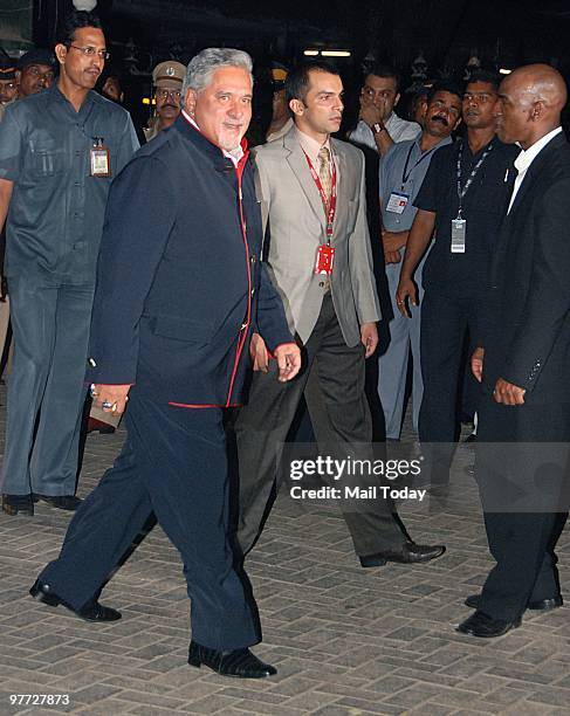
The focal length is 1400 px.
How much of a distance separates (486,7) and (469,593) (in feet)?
70.9

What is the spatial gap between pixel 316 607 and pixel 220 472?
44.1 inches

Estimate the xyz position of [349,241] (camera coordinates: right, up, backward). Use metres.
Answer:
(0.30, 0.55, -6.59)

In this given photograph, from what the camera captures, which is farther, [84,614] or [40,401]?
[40,401]

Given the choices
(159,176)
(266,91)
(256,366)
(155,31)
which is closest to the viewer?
(159,176)

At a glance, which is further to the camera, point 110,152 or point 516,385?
point 110,152

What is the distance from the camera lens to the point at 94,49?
696 cm

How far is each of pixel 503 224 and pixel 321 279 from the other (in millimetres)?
1100

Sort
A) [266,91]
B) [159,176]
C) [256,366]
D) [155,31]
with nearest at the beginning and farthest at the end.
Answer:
[159,176] < [256,366] < [266,91] < [155,31]

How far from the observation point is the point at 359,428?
6.58 meters

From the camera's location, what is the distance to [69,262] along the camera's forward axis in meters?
7.14

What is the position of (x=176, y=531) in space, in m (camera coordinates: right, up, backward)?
(-0.38, -0.61, -4.92)

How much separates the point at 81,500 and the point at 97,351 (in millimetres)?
2733

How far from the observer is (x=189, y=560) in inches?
193

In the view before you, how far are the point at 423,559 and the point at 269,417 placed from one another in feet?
3.22

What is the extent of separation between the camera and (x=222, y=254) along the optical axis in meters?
4.83

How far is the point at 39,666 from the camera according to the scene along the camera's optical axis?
16.3ft

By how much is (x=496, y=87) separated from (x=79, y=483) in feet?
10.9

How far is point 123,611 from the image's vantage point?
564 centimetres

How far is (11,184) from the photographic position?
7.01m

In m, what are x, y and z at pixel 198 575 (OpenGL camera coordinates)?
(-0.30, -0.76, -4.89)

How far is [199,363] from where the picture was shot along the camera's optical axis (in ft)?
16.0

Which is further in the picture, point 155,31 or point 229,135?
point 155,31
